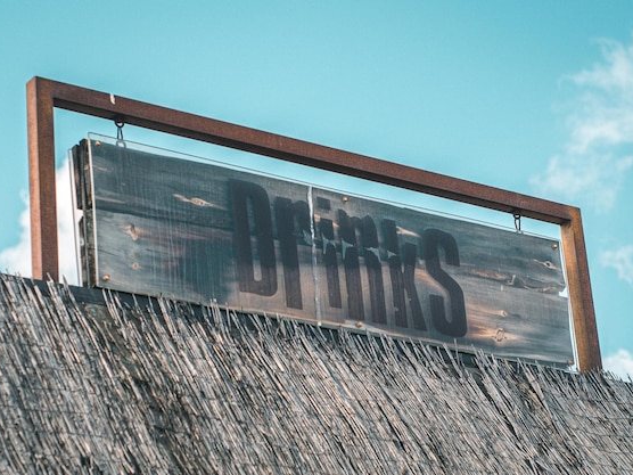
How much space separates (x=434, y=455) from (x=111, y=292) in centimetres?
154

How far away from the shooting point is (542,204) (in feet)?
25.4

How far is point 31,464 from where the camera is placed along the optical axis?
14.0 feet

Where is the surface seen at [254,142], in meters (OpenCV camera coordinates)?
(-0.30, -0.46, 6.42)

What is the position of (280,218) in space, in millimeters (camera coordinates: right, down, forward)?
(-174, -94, 6392)

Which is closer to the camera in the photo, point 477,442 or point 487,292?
point 477,442

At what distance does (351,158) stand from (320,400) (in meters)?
1.65

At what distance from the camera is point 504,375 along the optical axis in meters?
6.76

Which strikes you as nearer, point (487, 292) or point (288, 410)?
point (288, 410)

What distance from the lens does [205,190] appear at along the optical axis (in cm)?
616

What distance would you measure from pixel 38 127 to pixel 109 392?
143cm

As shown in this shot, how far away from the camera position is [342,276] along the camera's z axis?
6535 mm

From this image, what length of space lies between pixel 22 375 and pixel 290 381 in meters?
1.30

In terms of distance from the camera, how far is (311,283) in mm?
6356

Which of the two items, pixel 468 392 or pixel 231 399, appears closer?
pixel 231 399

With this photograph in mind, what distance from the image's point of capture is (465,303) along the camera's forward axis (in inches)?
278

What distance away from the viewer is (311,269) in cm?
640

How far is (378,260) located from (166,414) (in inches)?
81.1

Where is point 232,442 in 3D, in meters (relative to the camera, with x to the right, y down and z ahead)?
(-0.31, 0.77, 4.97)

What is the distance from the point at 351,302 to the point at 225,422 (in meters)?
1.56

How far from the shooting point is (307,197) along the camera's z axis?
6.56 m
